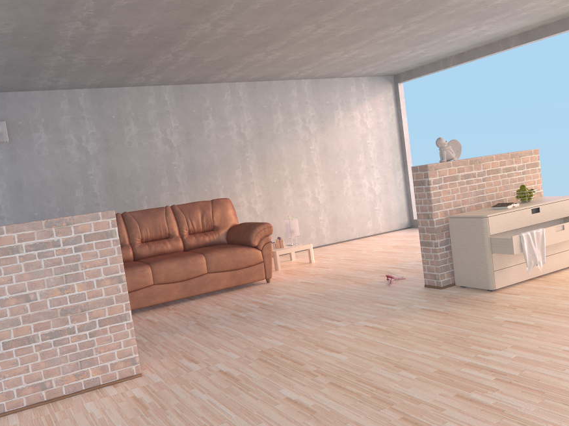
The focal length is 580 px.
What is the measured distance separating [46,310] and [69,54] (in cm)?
286

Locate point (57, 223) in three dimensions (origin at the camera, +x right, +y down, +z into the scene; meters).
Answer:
(-1.33, 0.06, 3.39)

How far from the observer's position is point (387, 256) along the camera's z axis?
271 inches

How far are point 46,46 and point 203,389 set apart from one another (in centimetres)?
333

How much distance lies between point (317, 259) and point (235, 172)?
1.67 m

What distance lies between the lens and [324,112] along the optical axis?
339 inches

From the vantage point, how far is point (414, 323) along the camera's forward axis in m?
3.94

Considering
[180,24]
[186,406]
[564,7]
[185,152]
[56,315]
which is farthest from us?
[185,152]

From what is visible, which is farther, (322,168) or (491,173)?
(322,168)

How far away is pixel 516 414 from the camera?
240 centimetres

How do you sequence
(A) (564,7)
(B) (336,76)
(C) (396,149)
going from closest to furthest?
(A) (564,7) < (B) (336,76) < (C) (396,149)

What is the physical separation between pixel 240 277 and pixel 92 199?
226 cm

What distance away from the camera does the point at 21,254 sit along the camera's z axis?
10.8 ft

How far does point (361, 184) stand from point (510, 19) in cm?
338

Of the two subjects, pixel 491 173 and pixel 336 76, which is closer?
pixel 491 173

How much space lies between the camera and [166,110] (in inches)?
294

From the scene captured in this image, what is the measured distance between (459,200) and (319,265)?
238cm

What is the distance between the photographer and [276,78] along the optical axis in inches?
318

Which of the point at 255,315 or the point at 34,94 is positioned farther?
the point at 34,94

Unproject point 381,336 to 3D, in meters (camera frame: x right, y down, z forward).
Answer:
(0.64, 0.81, 3.76)

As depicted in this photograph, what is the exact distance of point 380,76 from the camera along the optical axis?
9129 mm

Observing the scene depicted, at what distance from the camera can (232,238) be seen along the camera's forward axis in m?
6.51

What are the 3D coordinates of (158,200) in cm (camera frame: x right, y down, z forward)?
(-160, -15, 740)
